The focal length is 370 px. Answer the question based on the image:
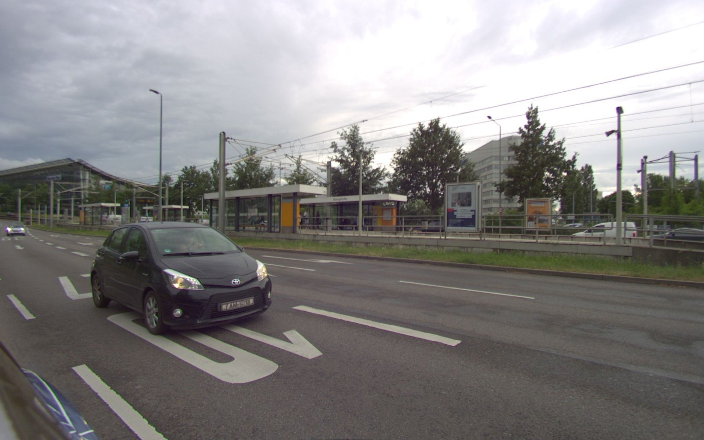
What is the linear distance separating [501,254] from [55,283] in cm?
1334

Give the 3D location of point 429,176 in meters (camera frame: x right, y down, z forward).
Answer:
(8.67, -4.34, 38.30)

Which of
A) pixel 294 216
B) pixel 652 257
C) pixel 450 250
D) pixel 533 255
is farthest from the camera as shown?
pixel 294 216

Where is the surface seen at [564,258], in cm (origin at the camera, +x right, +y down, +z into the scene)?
(651, 114, 1093)

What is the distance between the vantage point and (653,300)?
6.64 metres

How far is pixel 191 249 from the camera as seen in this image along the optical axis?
6822 millimetres

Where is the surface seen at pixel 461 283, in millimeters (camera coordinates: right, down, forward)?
(2726, 1485, 8665)

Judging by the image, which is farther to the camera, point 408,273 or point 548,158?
point 548,158

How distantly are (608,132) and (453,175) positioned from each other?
92.4 feet

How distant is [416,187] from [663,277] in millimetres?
32785

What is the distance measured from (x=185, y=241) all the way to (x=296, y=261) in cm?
698

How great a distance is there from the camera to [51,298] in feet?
24.8

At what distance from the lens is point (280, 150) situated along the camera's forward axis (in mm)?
27493

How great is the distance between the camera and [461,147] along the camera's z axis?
133 feet

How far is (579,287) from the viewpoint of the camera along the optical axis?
7882mm

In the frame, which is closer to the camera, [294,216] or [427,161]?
[294,216]

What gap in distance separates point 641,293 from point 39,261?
1976 centimetres

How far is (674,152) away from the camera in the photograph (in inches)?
1358

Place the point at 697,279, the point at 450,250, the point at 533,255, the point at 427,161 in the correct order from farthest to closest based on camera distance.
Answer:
the point at 427,161 → the point at 450,250 → the point at 533,255 → the point at 697,279

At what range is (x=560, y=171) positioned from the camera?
107 ft

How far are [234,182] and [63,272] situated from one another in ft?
168

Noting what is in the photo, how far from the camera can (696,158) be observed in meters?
36.1

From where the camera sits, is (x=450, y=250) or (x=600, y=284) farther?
(x=450, y=250)
